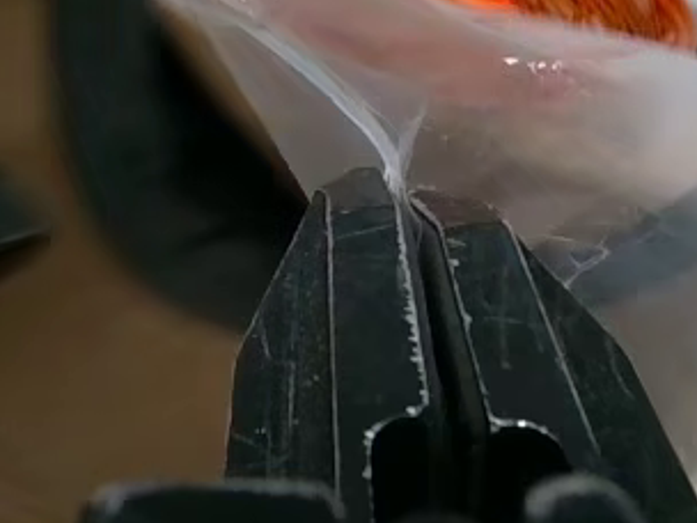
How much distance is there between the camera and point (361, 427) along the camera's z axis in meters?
0.06

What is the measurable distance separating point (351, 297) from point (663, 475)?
0.03 meters

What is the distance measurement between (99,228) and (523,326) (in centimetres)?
14.6

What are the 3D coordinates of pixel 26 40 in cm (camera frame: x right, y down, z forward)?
(-8.0, -5.5, 21.8)

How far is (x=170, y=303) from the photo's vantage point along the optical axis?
0.20 metres

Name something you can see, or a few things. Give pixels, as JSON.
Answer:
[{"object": "cap", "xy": [24, 354]}, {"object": "clear plastic bag", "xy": [530, 122]}]

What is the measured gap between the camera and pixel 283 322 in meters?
0.07

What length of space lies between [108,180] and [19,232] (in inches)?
1.71

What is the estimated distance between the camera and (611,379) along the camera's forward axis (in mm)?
70

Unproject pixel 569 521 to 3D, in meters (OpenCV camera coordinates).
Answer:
(0.015, 0.017, 0.061)

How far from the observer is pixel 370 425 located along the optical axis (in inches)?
2.52

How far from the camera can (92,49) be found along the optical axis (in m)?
0.22

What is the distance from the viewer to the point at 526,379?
0.225ft

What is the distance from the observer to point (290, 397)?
0.07 metres

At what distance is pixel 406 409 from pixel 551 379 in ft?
0.04
